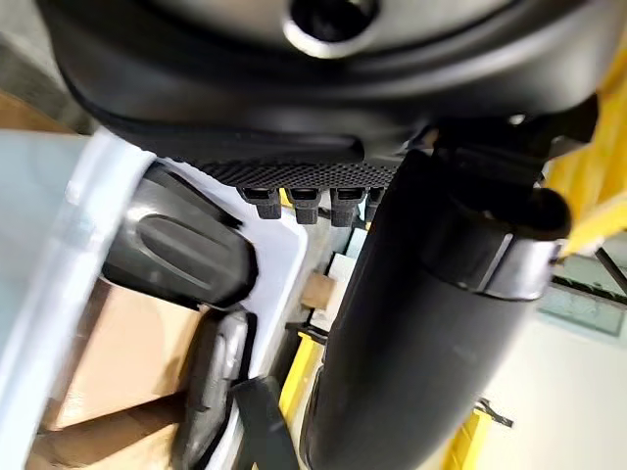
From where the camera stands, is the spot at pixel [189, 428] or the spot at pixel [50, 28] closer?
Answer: the spot at pixel [50, 28]
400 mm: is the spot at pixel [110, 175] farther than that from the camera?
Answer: no
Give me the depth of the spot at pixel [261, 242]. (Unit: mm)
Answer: roughly 528 mm
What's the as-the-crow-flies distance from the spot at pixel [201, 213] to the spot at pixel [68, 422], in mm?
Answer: roughly 290 mm
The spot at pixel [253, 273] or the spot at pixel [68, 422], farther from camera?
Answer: the spot at pixel [253, 273]
